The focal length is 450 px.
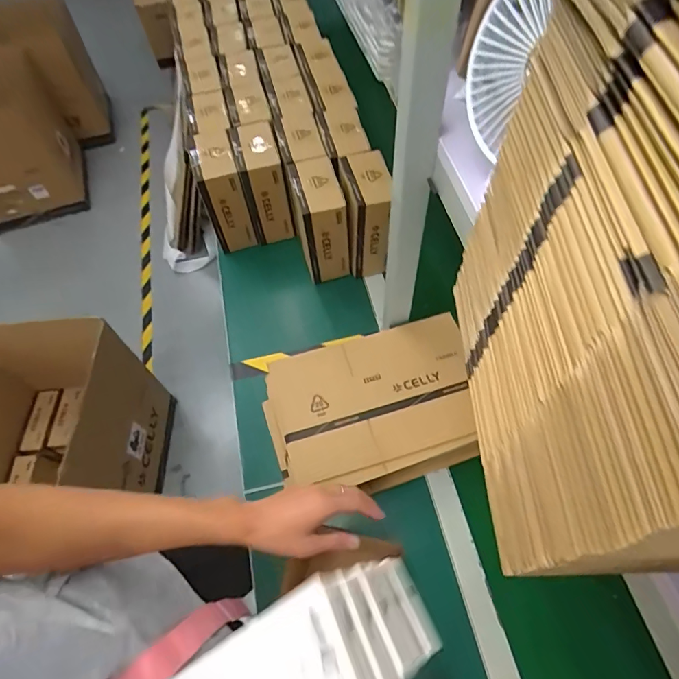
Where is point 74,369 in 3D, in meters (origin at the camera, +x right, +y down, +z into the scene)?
(-0.885, 0.100, 1.509)

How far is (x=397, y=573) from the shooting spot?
1.248 ft

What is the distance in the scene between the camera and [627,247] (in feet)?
0.504

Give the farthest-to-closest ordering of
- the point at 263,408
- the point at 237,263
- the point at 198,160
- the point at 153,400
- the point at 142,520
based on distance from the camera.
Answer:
the point at 153,400, the point at 237,263, the point at 198,160, the point at 263,408, the point at 142,520

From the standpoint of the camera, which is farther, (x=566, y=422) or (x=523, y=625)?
(x=523, y=625)

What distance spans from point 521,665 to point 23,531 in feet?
2.153

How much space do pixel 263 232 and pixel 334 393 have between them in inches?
18.44

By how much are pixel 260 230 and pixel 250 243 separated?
0.038m

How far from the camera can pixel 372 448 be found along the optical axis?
0.702 meters

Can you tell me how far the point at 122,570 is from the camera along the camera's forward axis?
19.11 inches

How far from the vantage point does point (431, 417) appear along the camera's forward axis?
717 mm

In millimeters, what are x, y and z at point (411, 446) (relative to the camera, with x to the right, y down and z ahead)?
(112, 166, 698)

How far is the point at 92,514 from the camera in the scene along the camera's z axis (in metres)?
0.410

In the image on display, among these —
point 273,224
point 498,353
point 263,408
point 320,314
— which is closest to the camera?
point 498,353

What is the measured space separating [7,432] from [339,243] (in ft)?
4.944

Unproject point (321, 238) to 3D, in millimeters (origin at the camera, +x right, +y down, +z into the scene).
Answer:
(-35, -195, 869)

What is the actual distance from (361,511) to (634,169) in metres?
0.459

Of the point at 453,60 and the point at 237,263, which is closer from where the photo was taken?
the point at 453,60

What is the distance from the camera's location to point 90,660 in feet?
1.079

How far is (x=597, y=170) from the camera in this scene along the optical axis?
0.567ft

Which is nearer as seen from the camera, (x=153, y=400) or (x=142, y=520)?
(x=142, y=520)

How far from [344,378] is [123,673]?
1.547ft

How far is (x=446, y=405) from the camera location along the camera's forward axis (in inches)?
28.50
